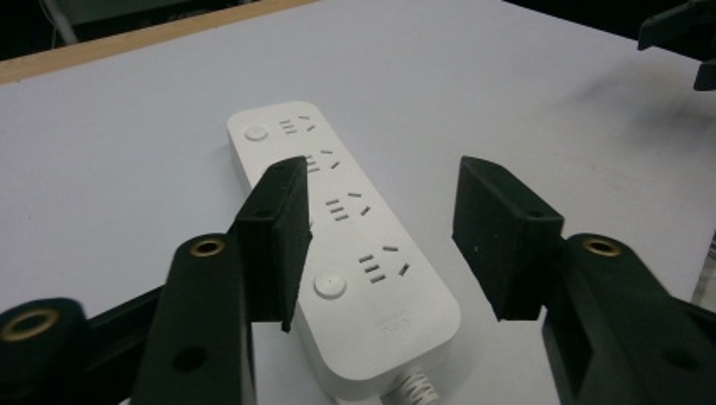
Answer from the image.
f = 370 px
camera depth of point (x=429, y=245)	23 centimeters
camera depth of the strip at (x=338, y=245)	19 centimeters
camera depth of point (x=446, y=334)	16 centimeters
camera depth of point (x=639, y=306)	6 centimeters
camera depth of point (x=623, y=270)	7 centimeters
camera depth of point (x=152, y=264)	21 centimeters
